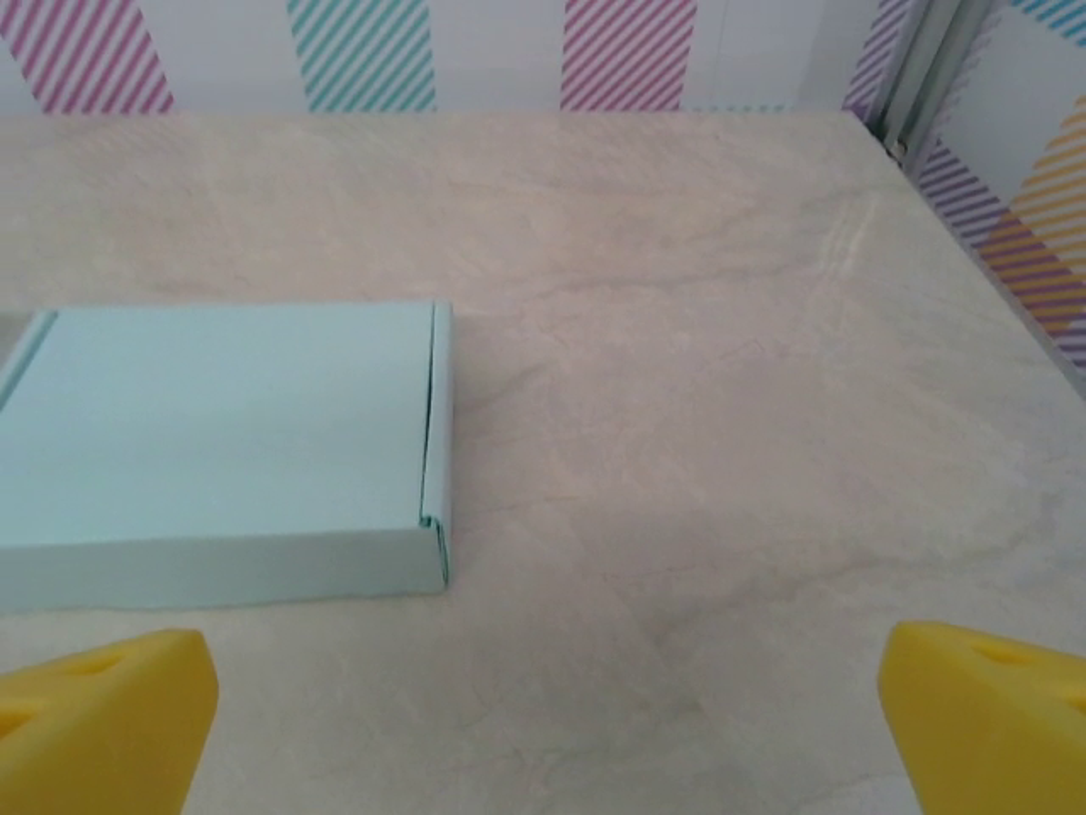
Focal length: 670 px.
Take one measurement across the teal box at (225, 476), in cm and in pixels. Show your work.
True span ≈ 10.9 cm
Endpoints: (222, 306), (228, 603)
Apparent span = √((228 - 222)² + (603 - 306)²) = 297 px
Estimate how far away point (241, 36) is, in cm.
42.1
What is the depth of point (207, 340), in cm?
24.0
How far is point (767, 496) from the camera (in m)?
0.253
